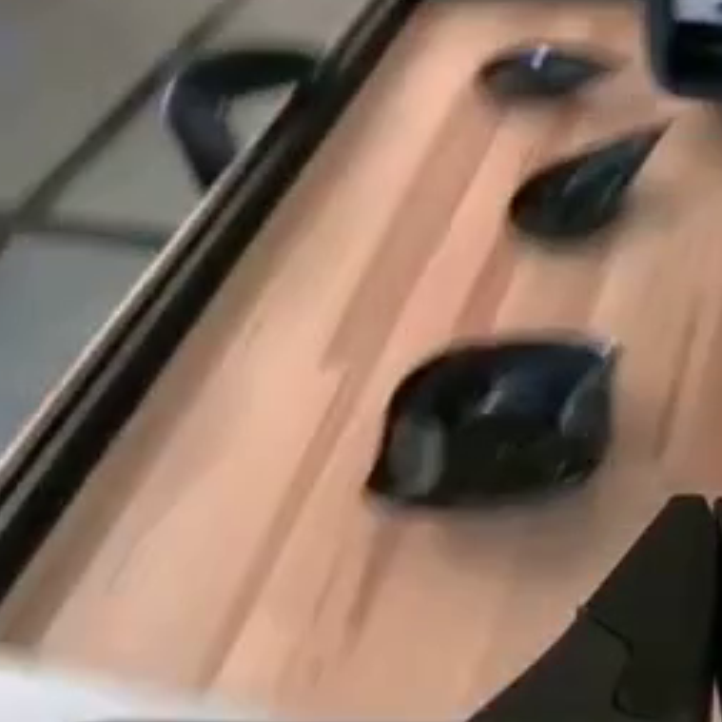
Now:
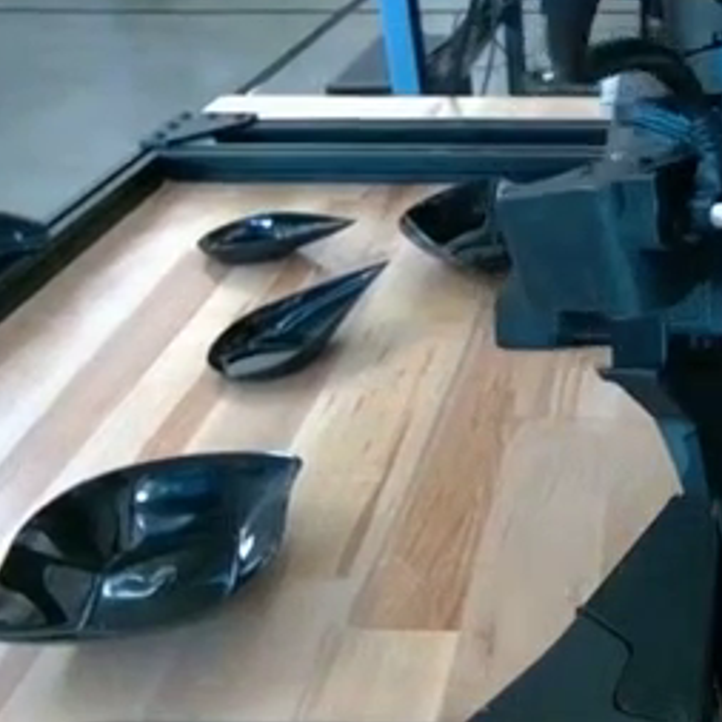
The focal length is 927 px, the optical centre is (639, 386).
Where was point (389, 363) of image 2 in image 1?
[676, 233]
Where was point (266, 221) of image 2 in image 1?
[537, 59]
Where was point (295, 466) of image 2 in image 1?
[603, 358]
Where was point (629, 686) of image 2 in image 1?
on the gripper
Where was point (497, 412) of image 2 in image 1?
out of view
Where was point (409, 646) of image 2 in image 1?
out of view
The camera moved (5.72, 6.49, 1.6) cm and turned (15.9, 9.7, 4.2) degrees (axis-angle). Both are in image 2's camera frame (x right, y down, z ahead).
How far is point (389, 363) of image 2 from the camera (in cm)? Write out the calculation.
In image 1: (676, 233)
Lens distortion: small
With the camera's turn undone = (676, 233) rotated by (-15.9, -9.7, -4.2) degrees = (516, 496)
Shift in y = 496 − 363 = 133 px
Pixels from centre = 496 − 386 = 110 px
Depth = (focal length × move down − pixels from centre × move ahead) ÷ shift = (927 × 6.49 − 110 × 1.6) ÷ 133 = (6016.23 − 176) ÷ 133 = 5840.23 ÷ 133 = 43.9 cm
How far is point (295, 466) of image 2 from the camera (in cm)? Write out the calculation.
In image 1: (603, 358)
Lens distortion: small
With the camera's turn undone = (603, 358) rotated by (-15.9, -9.7, -4.2) degrees = (446, 632)
Shift in y = 632 − 466 = 166 px
Pixels from centre = 632 − 386 = 246 px
Depth = (focal length × move down − pixels from centre × move ahead) ÷ shift = (927 × 6.49 − 246 × 1.6) ÷ 166 = (6016.23 − 393.6) ÷ 166 = 5622.63 ÷ 166 = 33.9 cm
